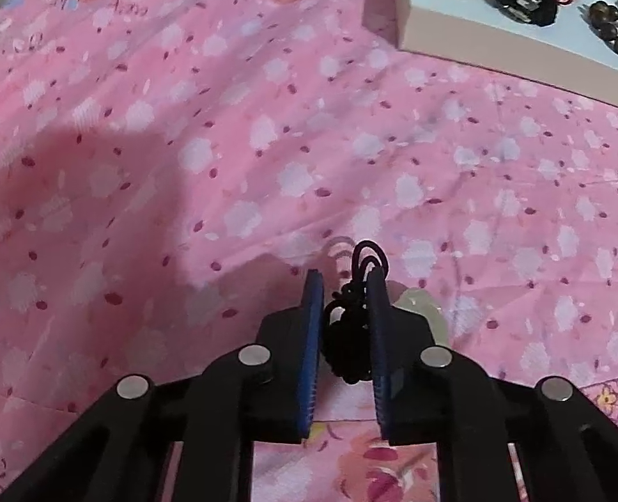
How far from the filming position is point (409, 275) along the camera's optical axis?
0.153 metres

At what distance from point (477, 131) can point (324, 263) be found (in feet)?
0.376

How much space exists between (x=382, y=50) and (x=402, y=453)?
21.2 cm

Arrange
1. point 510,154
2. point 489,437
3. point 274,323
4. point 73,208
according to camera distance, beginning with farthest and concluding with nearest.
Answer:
point 510,154 → point 73,208 → point 274,323 → point 489,437

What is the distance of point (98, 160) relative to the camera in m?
0.159

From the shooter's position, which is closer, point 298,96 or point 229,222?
point 229,222

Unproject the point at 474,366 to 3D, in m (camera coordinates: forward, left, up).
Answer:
(0.073, -0.032, -0.024)

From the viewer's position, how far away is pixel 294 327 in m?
0.091

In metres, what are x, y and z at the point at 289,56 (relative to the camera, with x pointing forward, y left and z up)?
(0.196, 0.012, 0.105)

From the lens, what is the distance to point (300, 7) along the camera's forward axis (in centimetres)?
22.0

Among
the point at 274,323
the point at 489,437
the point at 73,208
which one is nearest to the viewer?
the point at 489,437

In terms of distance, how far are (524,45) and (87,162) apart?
251 mm

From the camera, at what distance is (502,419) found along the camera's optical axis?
59 mm

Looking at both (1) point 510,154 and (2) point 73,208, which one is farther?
(1) point 510,154

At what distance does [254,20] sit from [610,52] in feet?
1.045

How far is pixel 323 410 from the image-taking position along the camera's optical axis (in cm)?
13.0

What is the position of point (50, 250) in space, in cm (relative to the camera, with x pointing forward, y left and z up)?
(14.0, 10.7, -0.4)

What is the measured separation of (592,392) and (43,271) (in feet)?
0.772

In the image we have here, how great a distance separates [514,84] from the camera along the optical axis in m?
0.212

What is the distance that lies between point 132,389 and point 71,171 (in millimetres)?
124

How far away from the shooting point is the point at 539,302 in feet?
0.496

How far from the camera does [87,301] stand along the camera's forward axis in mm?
120

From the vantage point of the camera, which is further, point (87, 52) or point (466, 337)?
point (87, 52)
